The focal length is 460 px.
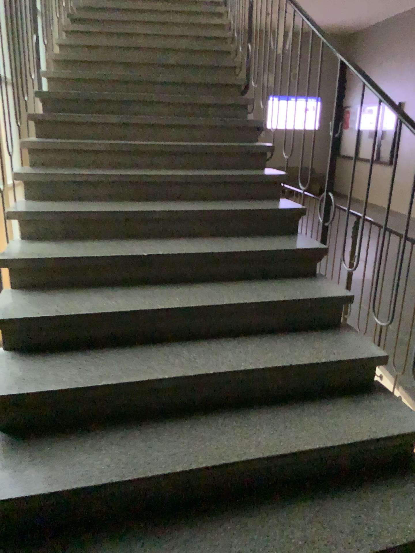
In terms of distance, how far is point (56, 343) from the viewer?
190 cm

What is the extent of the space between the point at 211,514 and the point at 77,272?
1232 millimetres

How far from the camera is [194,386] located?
1.77 metres

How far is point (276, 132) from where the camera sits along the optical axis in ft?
9.80

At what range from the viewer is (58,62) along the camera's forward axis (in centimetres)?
373

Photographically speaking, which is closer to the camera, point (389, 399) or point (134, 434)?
point (134, 434)

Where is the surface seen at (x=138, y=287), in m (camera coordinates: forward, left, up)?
(2.15, 0.32, -0.08)

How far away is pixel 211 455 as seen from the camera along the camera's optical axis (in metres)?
1.53

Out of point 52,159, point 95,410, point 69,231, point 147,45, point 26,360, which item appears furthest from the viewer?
point 147,45

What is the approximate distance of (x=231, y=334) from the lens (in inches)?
81.9

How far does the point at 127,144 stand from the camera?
3006 millimetres

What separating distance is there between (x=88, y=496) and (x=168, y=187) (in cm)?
178

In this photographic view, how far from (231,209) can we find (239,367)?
1.07 metres

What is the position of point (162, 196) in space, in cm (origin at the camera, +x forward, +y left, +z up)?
(268, 26, 43)

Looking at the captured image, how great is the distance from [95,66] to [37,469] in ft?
10.7

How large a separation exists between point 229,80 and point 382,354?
2.69 m

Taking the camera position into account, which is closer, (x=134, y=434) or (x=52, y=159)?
(x=134, y=434)

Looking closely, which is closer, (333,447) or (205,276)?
(333,447)

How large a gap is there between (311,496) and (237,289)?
3.03 ft

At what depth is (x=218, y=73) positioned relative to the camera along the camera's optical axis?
12.5 ft

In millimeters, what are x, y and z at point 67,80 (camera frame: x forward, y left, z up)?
(3529, 1079, 1473)

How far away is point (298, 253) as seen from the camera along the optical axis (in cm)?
238

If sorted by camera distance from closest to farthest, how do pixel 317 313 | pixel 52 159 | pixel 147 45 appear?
pixel 317 313
pixel 52 159
pixel 147 45
